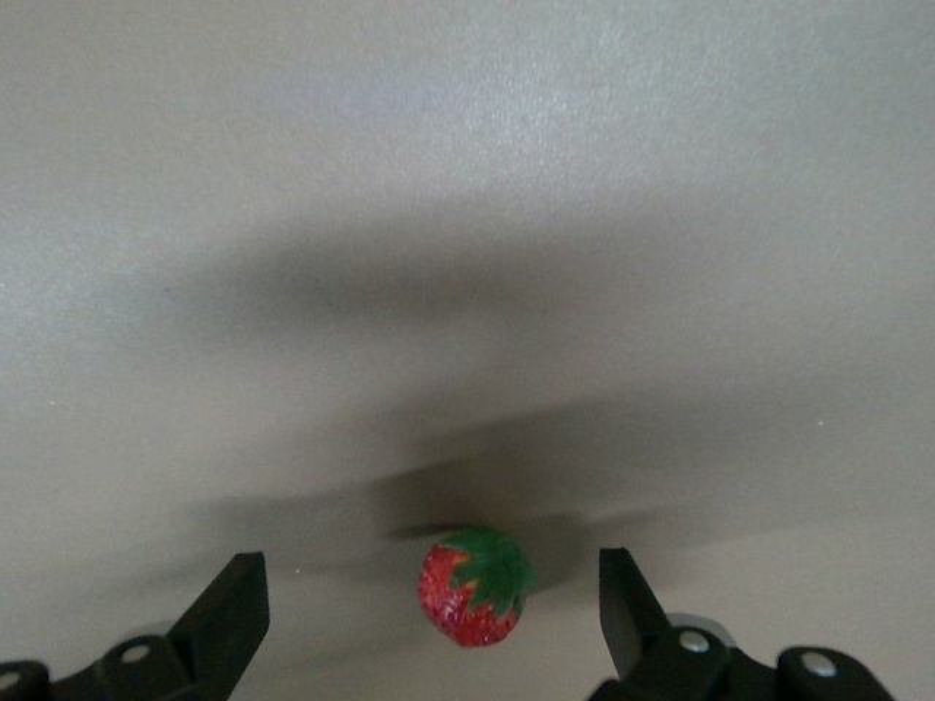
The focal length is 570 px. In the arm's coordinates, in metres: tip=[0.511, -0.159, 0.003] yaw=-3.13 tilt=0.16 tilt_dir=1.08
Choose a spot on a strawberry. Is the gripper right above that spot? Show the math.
Strawberry: at (475, 580)
Going straight down, the gripper lands at: (433, 558)
Error right in the image ≈ 0.012 m
Error up in the image ≈ -0.002 m
Image right, in the arm's axes = (cos(yaw), sin(yaw)) = (cos(-3.13), sin(-3.13)) = (-1.000, -0.012)
Image up, in the arm's axes = (-sin(yaw), cos(yaw)) = (0.012, -1.000)
Move = error right · image right + error up · image up = 0.012 · (-1.000, -0.012) + (-0.002) · (0.012, -1.000) = (-0.012, 0.002) m
New position = tip + move = (0.511, -0.159) + (-0.012, 0.002) = (0.499, -0.157) m
Distance to move = √((-0.012)² + 0.002²) = 0.012 m
Lined up (within 0.02 m)? 0.012 < 0.02, so yes
